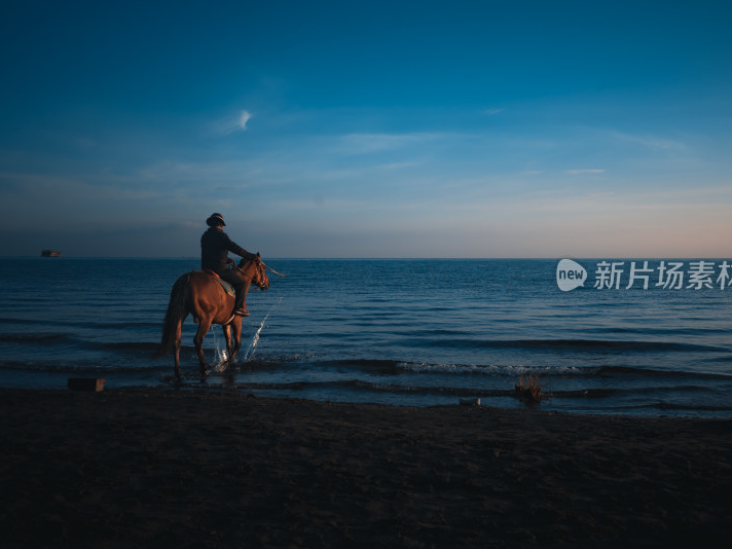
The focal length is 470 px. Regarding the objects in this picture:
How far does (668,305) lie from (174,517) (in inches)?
1370

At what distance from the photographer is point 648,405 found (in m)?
10.1

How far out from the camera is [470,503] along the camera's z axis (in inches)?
176

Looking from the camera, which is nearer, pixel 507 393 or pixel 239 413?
pixel 239 413

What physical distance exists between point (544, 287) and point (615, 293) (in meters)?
9.63

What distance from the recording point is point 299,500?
4.49 meters

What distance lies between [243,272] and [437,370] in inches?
249

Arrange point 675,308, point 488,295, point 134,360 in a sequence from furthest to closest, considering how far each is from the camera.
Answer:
point 488,295
point 675,308
point 134,360

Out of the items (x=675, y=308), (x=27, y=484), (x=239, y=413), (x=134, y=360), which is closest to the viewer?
(x=27, y=484)

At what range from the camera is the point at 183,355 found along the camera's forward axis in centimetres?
1621

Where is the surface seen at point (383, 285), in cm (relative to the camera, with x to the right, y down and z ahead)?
(210, 128, 5404)

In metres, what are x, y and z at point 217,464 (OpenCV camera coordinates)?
(-1.71, 2.19, 5.43)

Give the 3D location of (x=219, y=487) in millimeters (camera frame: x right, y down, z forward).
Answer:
(-1486, 2169, 4773)

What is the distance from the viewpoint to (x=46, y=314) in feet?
86.0

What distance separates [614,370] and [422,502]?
36.6ft

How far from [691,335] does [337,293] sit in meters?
28.0

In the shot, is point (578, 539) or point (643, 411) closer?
point (578, 539)

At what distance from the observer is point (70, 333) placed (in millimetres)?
19742

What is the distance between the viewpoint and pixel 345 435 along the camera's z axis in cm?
667

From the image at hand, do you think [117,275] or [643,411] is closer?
[643,411]

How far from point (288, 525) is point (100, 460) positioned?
9.34ft

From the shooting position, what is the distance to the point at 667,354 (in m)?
16.0

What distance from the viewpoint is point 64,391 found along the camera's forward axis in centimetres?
994
